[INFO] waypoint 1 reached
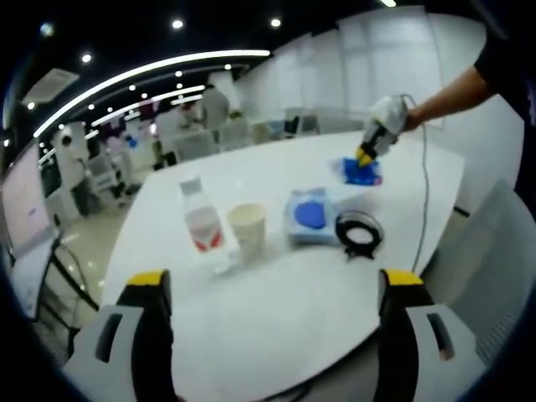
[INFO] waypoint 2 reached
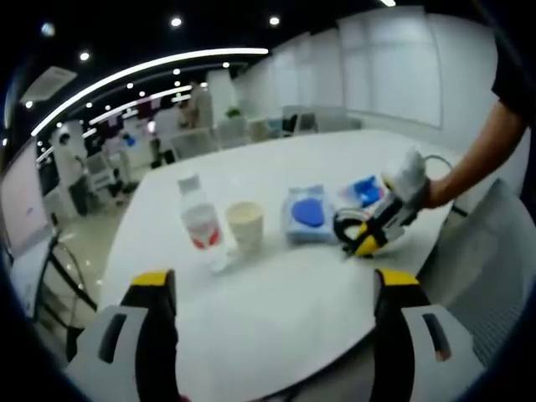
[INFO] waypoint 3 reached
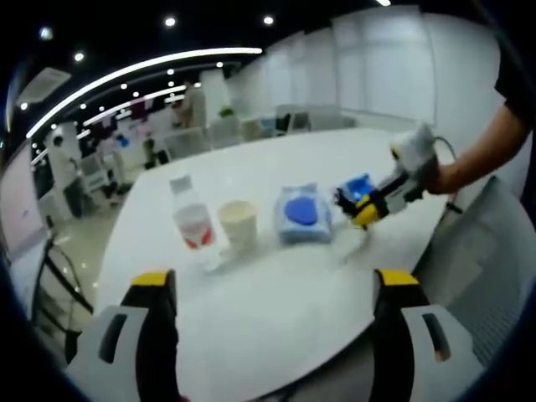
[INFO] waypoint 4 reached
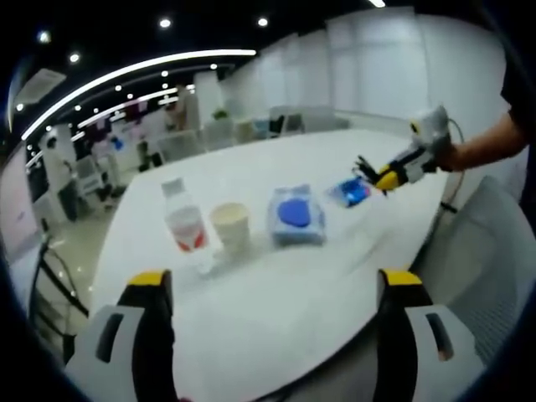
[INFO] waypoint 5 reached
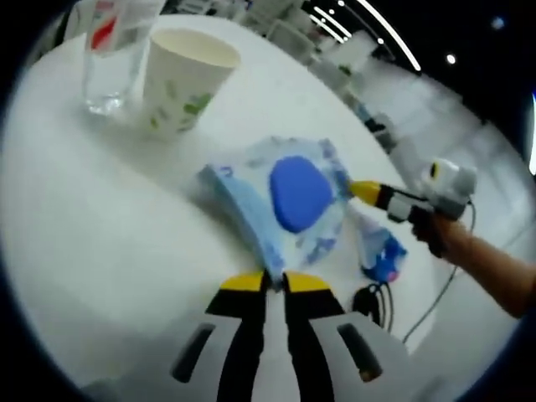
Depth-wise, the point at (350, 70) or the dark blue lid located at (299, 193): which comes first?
The dark blue lid located at (299, 193) is the nearer one.
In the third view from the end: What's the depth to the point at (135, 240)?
The camera is 0.359 m from the point at (135, 240).
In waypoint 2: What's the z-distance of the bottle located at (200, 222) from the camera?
The bottle located at (200, 222) sits about 0.241 m away.
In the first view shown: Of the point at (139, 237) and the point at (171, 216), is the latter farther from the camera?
yes
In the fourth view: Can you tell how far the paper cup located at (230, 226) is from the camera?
That's 0.287 m.
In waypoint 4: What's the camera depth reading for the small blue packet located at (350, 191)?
Close to 0.481 m.
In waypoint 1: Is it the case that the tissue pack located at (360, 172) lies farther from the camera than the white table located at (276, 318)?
yes
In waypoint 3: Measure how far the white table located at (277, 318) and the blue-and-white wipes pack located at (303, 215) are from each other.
Estimated: 0.241 m.
